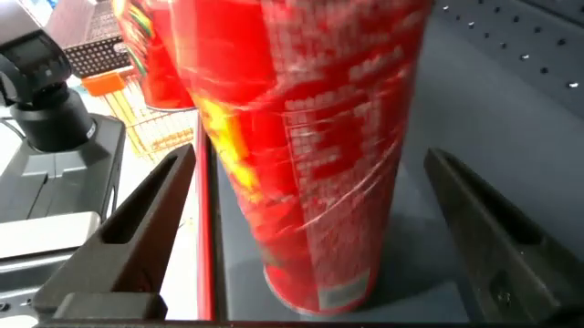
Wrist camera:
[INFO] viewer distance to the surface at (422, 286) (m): 0.18
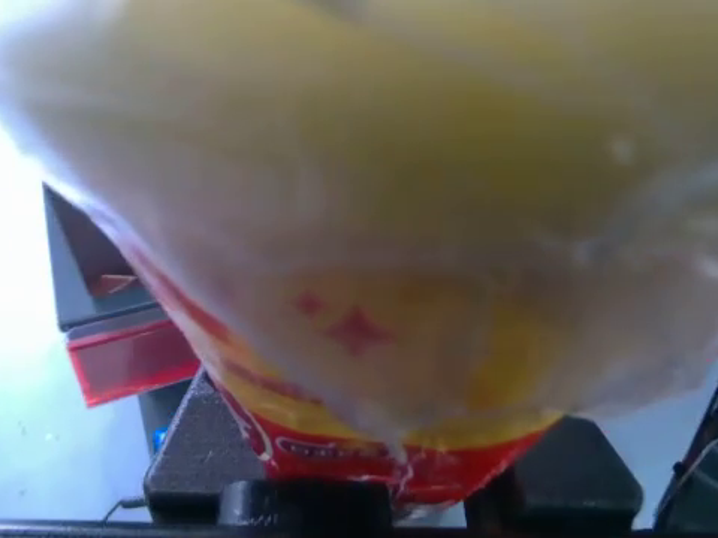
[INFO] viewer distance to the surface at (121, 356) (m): 0.26
